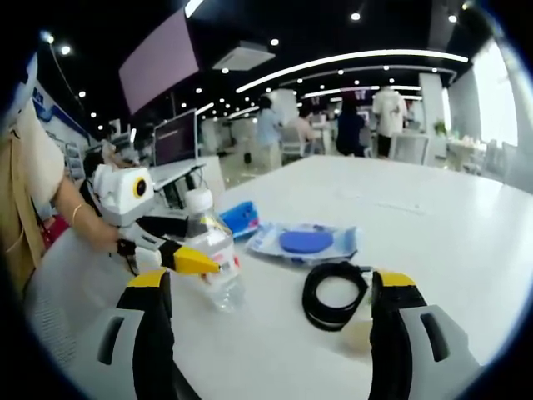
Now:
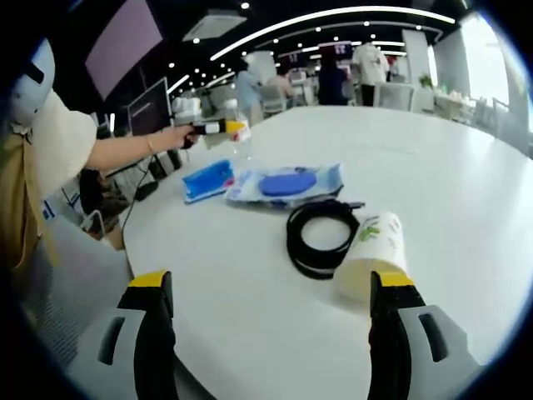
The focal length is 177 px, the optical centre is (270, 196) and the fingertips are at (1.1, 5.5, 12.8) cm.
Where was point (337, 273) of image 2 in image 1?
[346, 329]
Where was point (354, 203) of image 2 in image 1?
[365, 267]
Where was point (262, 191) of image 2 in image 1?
[283, 246]
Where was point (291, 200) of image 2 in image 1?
[309, 259]
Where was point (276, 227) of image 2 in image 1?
[294, 282]
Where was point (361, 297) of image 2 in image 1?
[364, 348]
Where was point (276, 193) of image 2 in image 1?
[295, 250]
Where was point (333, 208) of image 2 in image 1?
[346, 270]
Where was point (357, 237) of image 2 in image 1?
[366, 301]
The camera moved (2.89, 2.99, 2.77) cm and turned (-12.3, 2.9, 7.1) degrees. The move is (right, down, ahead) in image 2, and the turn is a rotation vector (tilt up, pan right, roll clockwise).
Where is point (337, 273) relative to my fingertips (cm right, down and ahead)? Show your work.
In image 1: (346, 329)
Lens distortion: too large to triangulate
Depth ~ 13.9 cm
Right of the camera ~ 6.0 cm
Down from the camera ~ 6.9 cm
Offset = (right, down, depth) - fingertips = (6.0, 6.9, 13.9) - (1.1, 5.5, 12.8) = (4.9, 1.4, 1.1) cm
Between the fingers? maybe
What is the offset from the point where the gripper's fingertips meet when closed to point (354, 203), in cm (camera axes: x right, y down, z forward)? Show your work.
In image 1: (365, 267)
Lens distortion: too large to triangulate
Depth ~ 22.8 cm
Right of the camera ~ 11.8 cm
Down from the camera ~ 1.0 cm
Offset = (right, down, depth) - fingertips = (11.8, 1.0, 22.8) - (1.1, 5.5, 12.8) = (10.7, -4.5, 10.0) cm
Between the fingers? no
